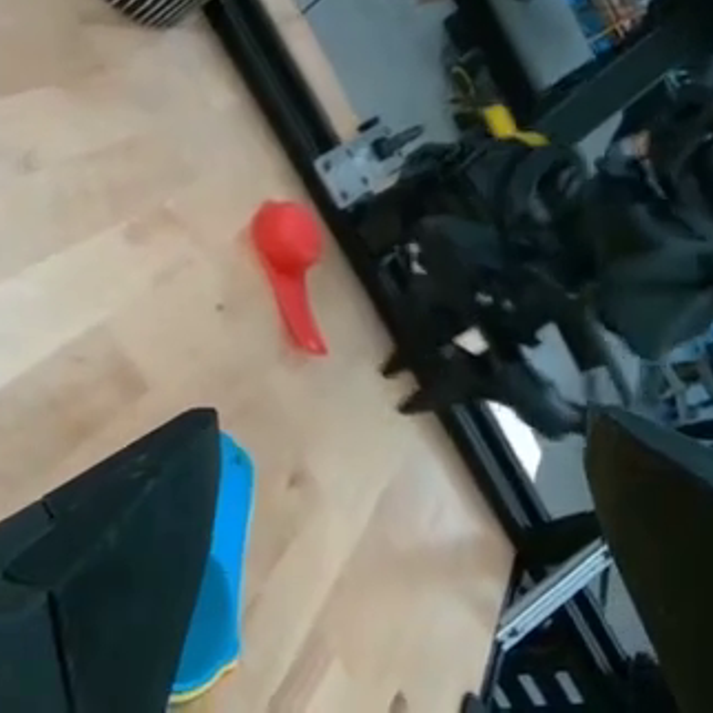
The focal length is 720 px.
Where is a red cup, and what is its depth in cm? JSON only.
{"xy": [288, 273], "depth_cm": 57.2}
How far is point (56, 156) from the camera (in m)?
0.432
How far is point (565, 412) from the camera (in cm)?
42.0
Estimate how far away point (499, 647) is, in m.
0.644
